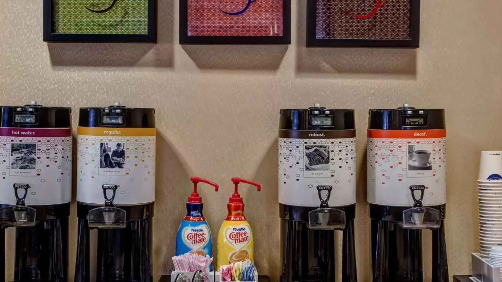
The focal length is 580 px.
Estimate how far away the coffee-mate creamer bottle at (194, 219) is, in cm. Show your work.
Edge pixels: (200, 177), (193, 253)
Actual span ≈ 21.6 cm
Span in pixels = sqrt((200 - 193)^2 + (253 - 177)^2) = 76 px
Distance from the camera = focal length * actual span / span in pixels = 580 * 21.6 / 76 = 164.8 cm
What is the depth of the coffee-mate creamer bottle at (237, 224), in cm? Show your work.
Edge pixels: (241, 178), (232, 263)
Actual span ≈ 24.3 cm
Span in pixels = sqrt((241 - 232)^2 + (263 - 178)^2) = 85 px
Distance from the camera = focal length * actual span / span in pixels = 580 * 24.3 / 85 = 165.8 cm
